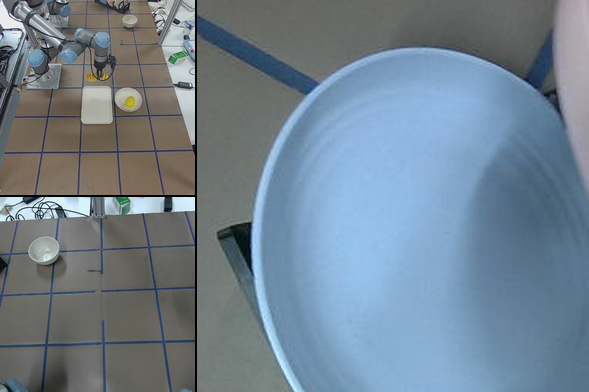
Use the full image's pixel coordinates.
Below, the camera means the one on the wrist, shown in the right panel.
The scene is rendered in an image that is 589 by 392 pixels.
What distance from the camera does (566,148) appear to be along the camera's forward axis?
34.5 cm

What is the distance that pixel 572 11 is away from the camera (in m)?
0.231

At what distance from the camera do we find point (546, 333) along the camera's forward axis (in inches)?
13.71

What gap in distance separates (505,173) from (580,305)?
0.248ft

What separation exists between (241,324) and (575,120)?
25.2 centimetres

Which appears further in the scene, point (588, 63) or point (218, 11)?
point (218, 11)

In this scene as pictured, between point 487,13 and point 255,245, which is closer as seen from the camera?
point 255,245

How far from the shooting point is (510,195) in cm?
35.7

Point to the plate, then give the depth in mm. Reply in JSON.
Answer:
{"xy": [438, 288], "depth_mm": 356}

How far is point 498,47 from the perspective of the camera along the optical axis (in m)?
0.392

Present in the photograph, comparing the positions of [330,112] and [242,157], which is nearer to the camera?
[330,112]

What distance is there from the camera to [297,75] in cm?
40.4

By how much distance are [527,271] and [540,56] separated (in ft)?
0.389

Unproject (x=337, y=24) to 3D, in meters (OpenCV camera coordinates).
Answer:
(-0.029, -0.091, 0.401)

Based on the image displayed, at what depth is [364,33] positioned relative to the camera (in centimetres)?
40.0

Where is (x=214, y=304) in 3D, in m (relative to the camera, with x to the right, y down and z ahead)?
(-0.098, 0.060, 0.410)

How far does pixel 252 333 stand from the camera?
40.8 cm
